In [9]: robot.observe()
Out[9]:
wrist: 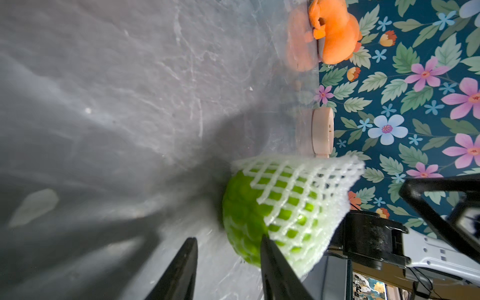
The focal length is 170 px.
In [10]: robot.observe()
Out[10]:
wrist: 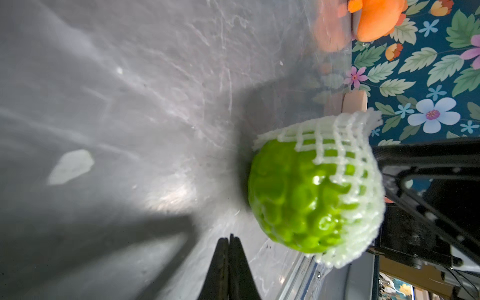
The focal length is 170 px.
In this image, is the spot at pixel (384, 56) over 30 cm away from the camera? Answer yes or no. yes
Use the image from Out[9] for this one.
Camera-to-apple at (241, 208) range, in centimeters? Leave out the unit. 11.2
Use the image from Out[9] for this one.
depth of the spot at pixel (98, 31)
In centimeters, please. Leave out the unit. 7.6
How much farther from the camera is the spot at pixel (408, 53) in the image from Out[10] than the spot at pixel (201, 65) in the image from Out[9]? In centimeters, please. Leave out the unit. 33.6
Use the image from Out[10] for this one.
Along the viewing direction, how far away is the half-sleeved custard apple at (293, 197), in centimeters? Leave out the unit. 9.1
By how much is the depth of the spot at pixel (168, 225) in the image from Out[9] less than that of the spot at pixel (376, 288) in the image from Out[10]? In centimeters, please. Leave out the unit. 43.7
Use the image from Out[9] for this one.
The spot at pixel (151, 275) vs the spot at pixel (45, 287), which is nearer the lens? spot at pixel (45, 287)
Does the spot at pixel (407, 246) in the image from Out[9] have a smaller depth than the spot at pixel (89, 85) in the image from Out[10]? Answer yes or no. no
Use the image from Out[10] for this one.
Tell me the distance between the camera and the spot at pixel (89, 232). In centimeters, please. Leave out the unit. 6.3
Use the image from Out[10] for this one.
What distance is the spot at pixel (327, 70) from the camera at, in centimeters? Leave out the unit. 29.8
